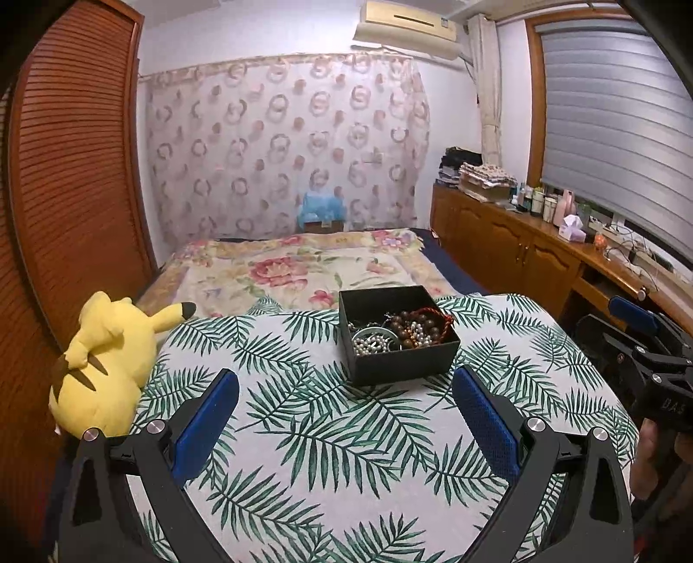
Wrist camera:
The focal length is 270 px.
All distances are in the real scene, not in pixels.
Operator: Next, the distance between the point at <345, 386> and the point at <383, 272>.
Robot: Looks like 0.90 m.
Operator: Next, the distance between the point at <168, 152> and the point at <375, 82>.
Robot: Looks like 1.72 m.
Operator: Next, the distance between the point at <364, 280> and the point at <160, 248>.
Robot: Looks like 1.93 m.
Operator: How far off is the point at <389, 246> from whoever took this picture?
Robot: That's 1.41 m.
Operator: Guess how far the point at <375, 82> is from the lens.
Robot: I'd estimate 1.60 m.
